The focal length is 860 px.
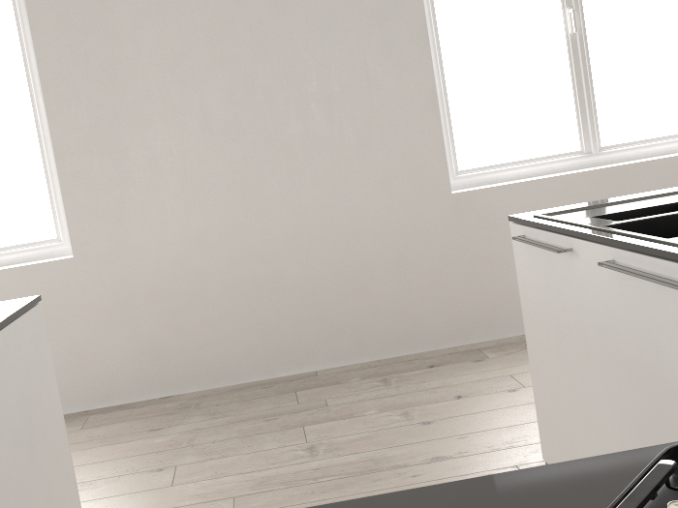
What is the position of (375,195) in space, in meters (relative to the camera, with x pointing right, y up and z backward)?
(0.19, 0.31, -4.60)

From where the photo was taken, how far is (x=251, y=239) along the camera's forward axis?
15.0 ft

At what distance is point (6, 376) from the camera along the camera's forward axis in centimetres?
211

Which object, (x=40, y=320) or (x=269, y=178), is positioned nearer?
(x=40, y=320)

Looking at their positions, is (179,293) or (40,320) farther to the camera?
(179,293)

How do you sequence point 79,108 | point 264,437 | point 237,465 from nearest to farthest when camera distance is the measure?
point 237,465
point 264,437
point 79,108

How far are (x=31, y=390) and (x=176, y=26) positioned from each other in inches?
103

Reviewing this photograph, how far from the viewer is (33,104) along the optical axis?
4.52 metres

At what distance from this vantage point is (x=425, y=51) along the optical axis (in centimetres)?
455

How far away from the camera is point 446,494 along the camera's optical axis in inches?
29.1

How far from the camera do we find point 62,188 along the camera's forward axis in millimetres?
4417

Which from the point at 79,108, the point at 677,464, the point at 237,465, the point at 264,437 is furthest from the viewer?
the point at 79,108

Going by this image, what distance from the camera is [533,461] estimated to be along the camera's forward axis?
3034mm

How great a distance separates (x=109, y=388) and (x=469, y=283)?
202 centimetres

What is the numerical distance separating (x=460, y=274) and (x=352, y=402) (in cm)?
109

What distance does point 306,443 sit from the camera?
3.53 meters

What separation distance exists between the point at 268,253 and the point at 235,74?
964mm

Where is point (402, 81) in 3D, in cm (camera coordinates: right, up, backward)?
(33, 91, -455)

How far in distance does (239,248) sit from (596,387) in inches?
104

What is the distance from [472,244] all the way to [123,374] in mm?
2010

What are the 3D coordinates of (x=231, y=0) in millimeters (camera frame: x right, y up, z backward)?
(-563, 1324, -4404)

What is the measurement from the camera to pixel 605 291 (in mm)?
2030

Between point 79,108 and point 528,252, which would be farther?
point 79,108
